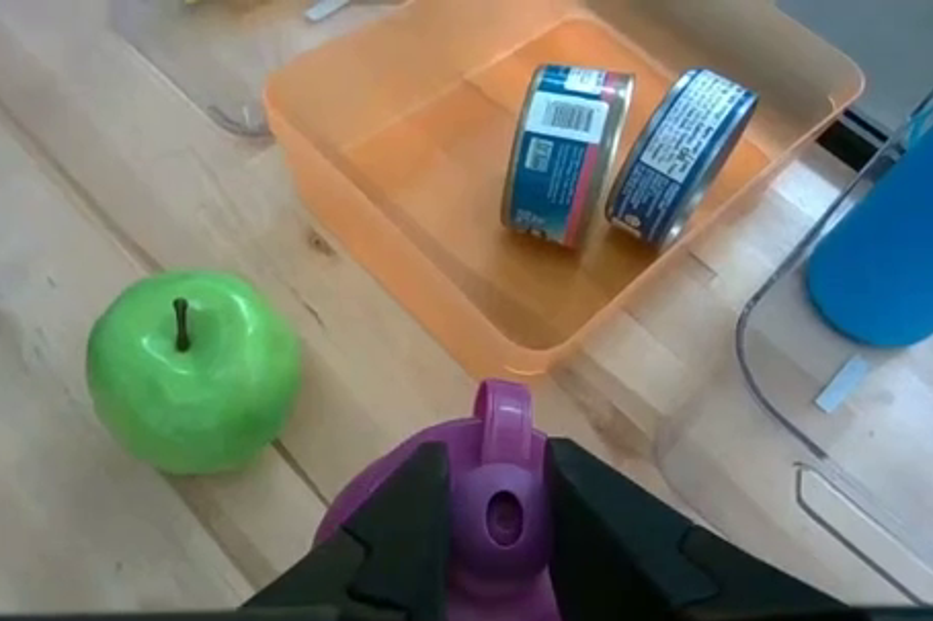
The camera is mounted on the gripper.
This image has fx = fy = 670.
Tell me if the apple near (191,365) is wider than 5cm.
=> Yep
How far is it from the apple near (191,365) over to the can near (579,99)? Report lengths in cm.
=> The distance is about 19.5cm.
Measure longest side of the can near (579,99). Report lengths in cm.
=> It comes to about 7.7cm.
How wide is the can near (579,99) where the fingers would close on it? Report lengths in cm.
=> It's about 4.4cm across.
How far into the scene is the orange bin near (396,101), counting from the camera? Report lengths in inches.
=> 14.7in or so.
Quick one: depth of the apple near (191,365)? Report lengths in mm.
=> Approximately 240mm.
